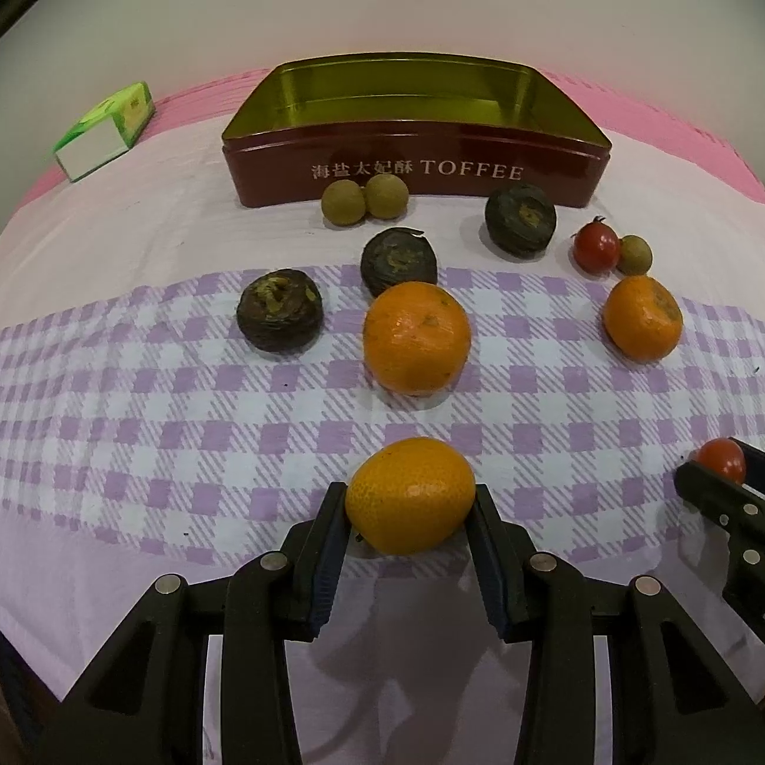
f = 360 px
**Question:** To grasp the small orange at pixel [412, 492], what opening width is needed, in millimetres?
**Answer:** 38mm

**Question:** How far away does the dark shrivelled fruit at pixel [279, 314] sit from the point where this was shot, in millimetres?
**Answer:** 134mm

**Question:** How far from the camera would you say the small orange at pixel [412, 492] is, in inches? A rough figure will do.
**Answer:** 4in

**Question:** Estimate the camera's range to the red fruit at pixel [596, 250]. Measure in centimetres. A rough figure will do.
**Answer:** 16cm

